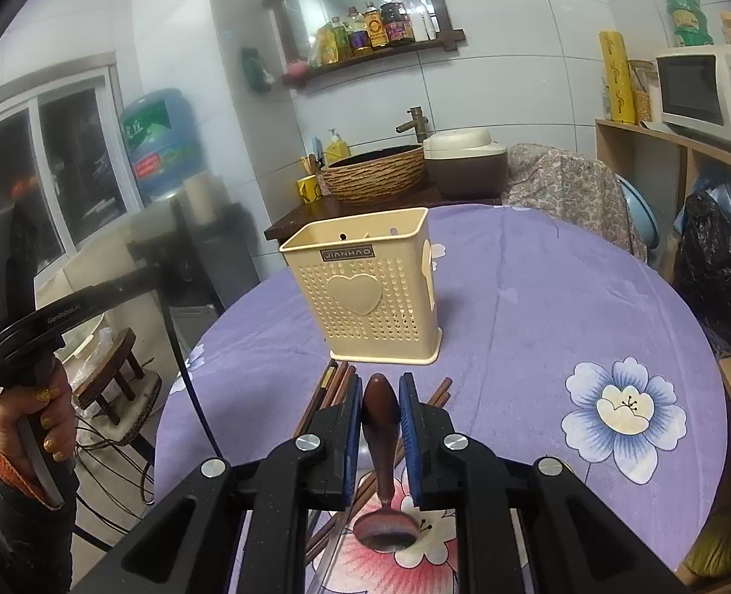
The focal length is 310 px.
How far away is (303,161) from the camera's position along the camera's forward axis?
125.7 centimetres

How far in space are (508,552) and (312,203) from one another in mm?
1253

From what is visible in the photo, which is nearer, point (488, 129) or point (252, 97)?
point (252, 97)

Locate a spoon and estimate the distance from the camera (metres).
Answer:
(382, 433), 0.105 metres

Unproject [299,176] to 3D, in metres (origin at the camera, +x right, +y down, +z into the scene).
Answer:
(-0.286, -0.513, 1.237)

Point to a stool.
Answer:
(112, 377)

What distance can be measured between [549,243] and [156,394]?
92.0 centimetres

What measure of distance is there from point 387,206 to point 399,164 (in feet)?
0.437

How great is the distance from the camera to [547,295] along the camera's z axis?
358 millimetres

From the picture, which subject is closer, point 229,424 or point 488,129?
point 229,424

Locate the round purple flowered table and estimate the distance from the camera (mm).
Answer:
(531, 307), 349 mm

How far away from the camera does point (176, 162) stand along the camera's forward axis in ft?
2.791

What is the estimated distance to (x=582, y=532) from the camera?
3.9 centimetres

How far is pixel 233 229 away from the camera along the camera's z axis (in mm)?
1035

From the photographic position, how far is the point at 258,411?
0.325m

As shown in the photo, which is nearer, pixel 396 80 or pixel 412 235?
pixel 412 235

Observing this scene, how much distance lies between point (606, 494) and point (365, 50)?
133.1 cm

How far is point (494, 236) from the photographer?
523 mm

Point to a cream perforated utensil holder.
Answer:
(374, 302)

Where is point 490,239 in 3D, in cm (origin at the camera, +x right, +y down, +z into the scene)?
(22.2, -10.3, 51.6)

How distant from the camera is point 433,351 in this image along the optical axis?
32.6cm
